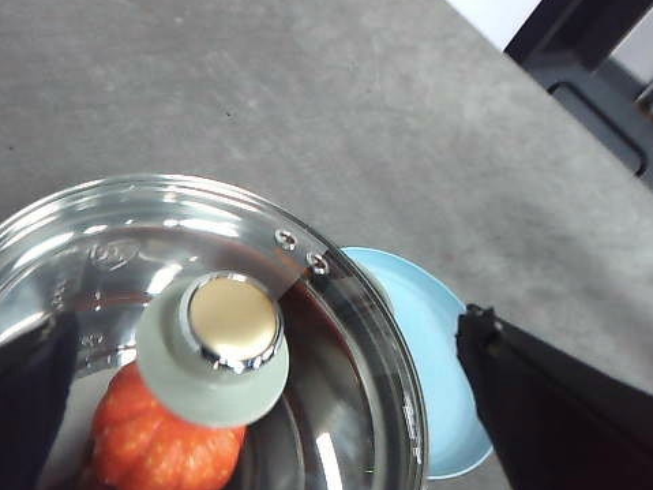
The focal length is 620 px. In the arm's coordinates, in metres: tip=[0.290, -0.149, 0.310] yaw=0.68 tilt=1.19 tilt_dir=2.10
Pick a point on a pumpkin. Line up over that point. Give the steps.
Pumpkin: at (165, 462)
Spot straight below the gripper: below the picture
Offset right in the picture ≈ 0.013 m
Offset up in the picture ≈ 0.049 m
Picture right, in the arm's axes = (cos(yaw), sin(yaw)) = (cos(0.68), sin(0.68)) = (0.778, 0.629)
Picture up, in the arm's axes = (-sin(yaw), cos(yaw)) = (-0.629, 0.778)
Move = offset right × picture right + offset up × picture up = 0.013 × (0.778, 0.629) + 0.049 × (-0.629, 0.778) = (-0.021, 0.046) m
Target = tip + move = (0.290, -0.149) + (-0.021, 0.046) = (0.269, -0.103) m
Distance to move = √((-0.021)² + 0.046²) = 0.051 m
Lined up already (within 0.02 m)? 0.051 ≥ 0.02, so no
